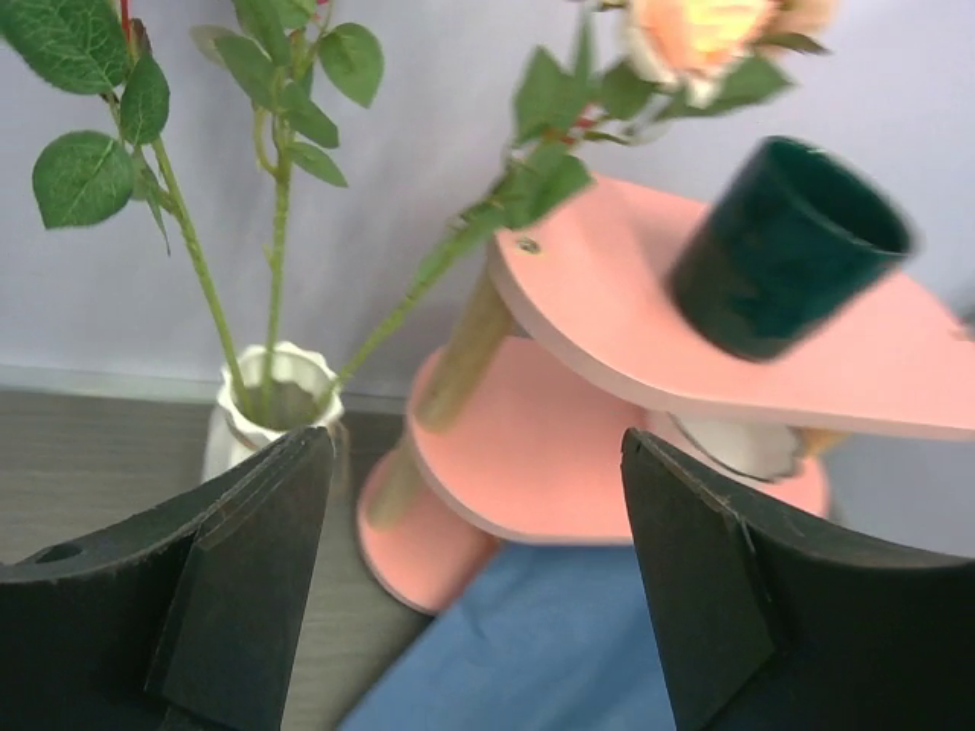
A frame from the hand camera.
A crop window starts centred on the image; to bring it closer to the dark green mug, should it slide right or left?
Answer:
Right
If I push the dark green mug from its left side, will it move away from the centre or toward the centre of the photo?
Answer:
Away from the centre
